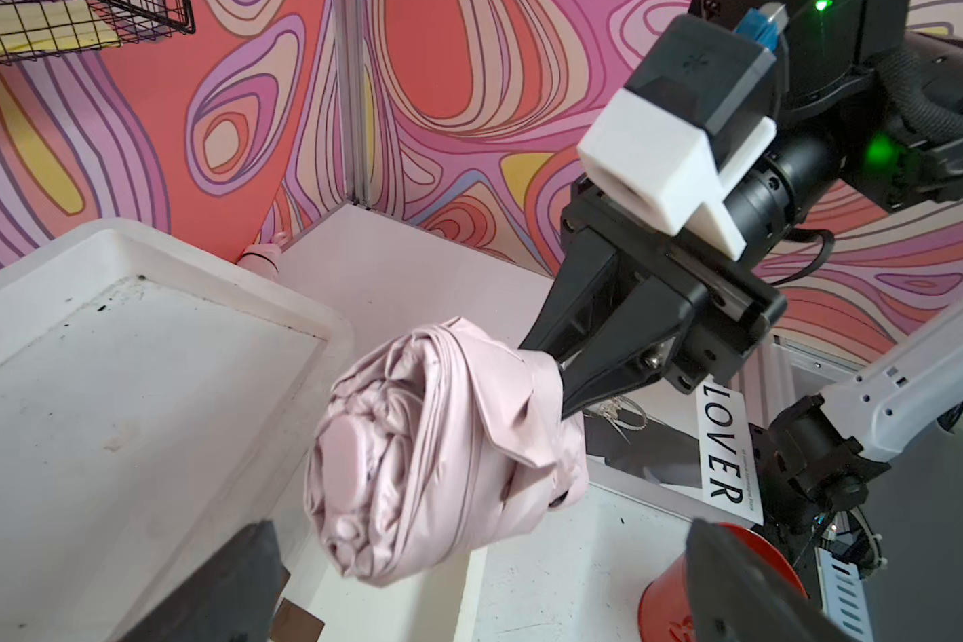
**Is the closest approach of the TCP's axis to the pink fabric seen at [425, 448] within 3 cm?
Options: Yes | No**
Yes

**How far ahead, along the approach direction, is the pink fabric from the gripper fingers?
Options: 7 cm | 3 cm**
3 cm

